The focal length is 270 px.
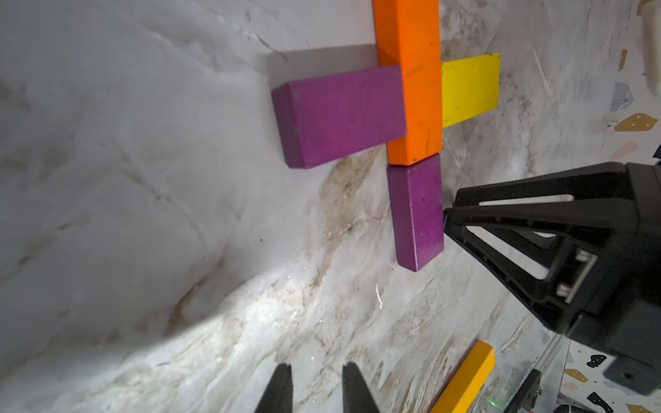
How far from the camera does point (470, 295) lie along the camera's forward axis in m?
0.240

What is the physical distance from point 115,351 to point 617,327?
0.201 meters

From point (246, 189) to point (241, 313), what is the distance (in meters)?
0.049

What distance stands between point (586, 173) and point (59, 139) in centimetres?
22.5

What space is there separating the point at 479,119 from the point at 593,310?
0.126 metres

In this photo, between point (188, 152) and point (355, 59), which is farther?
point (355, 59)

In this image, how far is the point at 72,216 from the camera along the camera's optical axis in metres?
0.073

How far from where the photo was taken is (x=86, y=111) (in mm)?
72

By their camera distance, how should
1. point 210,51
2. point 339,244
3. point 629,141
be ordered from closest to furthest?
point 210,51, point 339,244, point 629,141

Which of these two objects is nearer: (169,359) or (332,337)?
(169,359)

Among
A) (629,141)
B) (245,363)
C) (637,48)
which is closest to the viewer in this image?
(245,363)

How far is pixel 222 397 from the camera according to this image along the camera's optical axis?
0.358 feet

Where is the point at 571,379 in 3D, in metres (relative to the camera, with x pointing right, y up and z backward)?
(0.536, -0.362, -0.600)

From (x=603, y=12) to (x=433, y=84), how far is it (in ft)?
1.082

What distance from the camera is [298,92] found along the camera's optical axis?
3.73 inches

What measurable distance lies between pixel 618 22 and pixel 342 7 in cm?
43.5

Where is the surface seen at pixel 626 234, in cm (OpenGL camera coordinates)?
(11.7, -1.1, -11.1)

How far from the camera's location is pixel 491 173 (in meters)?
0.223

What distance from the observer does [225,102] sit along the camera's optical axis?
93mm

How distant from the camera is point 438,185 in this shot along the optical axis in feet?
0.512

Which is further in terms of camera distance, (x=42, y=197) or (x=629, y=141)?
(x=629, y=141)

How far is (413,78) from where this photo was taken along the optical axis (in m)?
0.129

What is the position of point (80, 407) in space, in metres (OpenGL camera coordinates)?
(-0.081, -0.061, -0.079)
